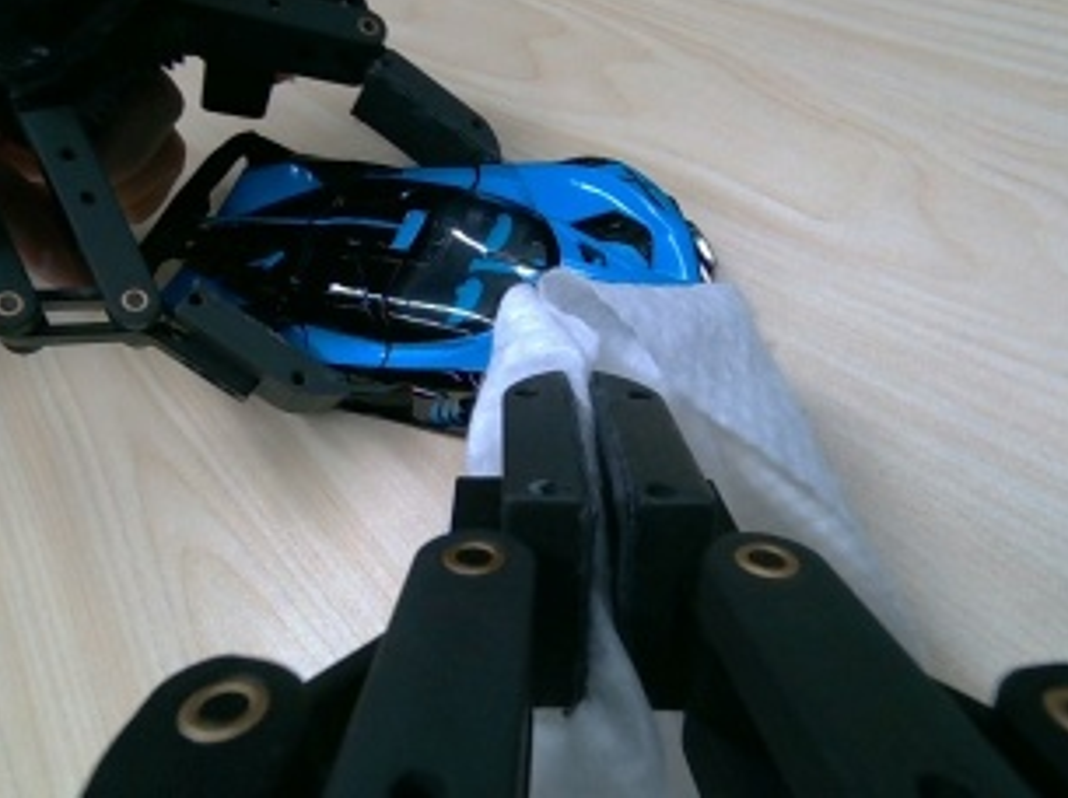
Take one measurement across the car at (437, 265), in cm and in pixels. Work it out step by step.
Real size ≈ 6.3 cm
Edge pixels: (436, 425), (438, 169)
Apparent size = √((438 - 436)² + (425 - 169)²) = 256 px
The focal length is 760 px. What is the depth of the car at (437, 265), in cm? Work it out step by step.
Distance from the camera = focal length · real size / apparent size = 760 · 6.3 / 256 = 18.7 cm
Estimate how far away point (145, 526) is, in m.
0.194
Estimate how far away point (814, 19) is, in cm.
21.5
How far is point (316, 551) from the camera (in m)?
0.172
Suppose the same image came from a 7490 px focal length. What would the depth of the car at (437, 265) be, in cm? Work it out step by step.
Distance from the camera = focal length · real size / apparent size = 7490 · 6.3 / 256 = 184.3 cm
